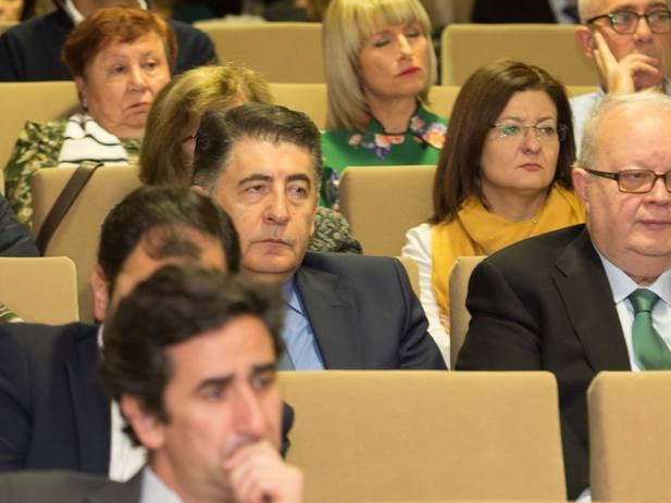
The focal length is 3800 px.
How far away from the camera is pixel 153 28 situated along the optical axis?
10206 millimetres

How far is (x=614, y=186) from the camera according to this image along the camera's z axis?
24.2 feet

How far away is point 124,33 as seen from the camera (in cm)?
1007

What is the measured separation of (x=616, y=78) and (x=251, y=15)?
5.41 meters

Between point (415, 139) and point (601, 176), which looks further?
point (415, 139)

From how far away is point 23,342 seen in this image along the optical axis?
563 centimetres

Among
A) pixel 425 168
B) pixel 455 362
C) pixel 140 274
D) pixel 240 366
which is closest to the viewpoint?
pixel 240 366

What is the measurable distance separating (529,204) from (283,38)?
11.5ft

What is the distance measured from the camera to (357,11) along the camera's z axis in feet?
33.0

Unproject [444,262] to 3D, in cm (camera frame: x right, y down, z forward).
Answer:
(24, 2, 848)

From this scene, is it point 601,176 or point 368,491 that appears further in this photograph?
point 601,176

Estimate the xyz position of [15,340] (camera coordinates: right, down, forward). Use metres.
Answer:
(-0.47, 0.13, 5.64)

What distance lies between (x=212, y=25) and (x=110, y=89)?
8.54 ft

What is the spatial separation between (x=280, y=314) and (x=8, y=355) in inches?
32.3

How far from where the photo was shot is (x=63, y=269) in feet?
24.2

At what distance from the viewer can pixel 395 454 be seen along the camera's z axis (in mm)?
5824

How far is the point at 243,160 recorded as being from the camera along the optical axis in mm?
7183

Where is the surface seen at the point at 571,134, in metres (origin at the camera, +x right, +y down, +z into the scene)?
(0.55, -0.28, 8.91)

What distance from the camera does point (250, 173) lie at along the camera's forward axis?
714 centimetres

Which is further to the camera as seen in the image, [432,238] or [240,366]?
[432,238]

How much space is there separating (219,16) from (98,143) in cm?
526

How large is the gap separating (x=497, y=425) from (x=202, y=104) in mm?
2577

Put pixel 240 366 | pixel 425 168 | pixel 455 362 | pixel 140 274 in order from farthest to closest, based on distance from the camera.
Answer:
1. pixel 425 168
2. pixel 455 362
3. pixel 140 274
4. pixel 240 366
